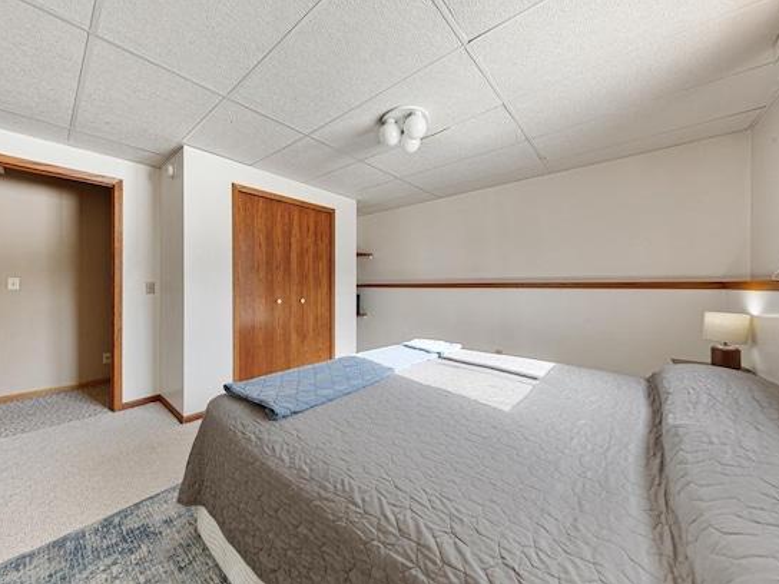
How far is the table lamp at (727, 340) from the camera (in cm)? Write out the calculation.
Endpoints: (728, 312), (728, 368)
Actual size ≈ 32.9 cm
Apparent size = 368 - 312 = 56 px
Focal length ≈ 310 px
Depth = focal length × actual size / apparent size = 310 × 32.9 / 56 = 182.1 cm
